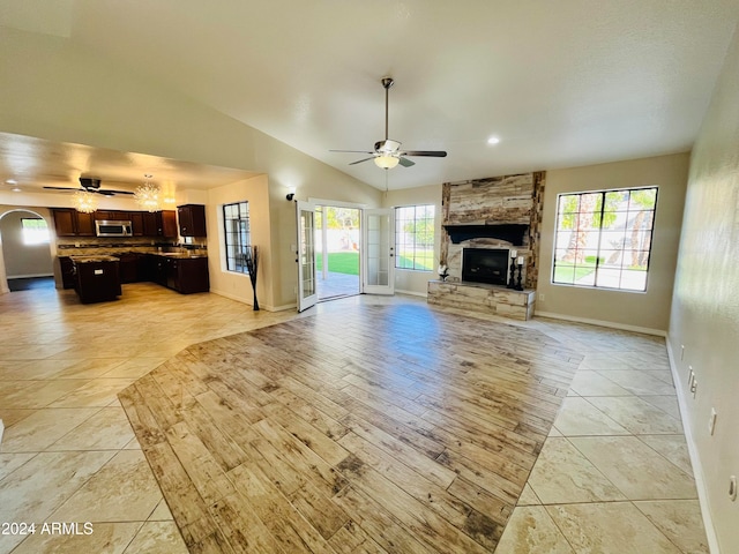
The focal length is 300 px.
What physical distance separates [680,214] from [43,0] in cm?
767

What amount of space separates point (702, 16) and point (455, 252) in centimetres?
463

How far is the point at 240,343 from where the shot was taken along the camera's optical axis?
4.17m

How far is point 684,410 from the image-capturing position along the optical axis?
8.16 feet

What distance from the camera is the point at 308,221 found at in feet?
20.2

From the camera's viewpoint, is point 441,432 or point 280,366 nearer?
point 441,432

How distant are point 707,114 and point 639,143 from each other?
107 cm

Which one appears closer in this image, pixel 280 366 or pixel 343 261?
pixel 280 366

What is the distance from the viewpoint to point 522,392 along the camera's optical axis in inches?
113

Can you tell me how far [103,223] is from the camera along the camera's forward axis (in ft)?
27.9

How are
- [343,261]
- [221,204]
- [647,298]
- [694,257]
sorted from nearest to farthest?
[694,257]
[647,298]
[221,204]
[343,261]

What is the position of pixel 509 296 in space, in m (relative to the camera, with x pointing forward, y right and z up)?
(5.39, 2.54, -0.34)

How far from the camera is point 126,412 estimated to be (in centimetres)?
256

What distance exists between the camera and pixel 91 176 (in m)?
5.22

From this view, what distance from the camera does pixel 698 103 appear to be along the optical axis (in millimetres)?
3002

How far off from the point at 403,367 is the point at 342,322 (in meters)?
1.96

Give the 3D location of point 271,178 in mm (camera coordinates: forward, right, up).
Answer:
(5492, -1799, 1820)

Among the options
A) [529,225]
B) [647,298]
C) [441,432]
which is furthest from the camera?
[529,225]

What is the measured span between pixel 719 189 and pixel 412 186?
5375 millimetres

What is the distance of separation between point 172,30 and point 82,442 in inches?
146

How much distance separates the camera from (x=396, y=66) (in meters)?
2.98

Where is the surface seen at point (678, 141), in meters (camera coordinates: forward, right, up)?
(3.85, 3.99, 1.75)
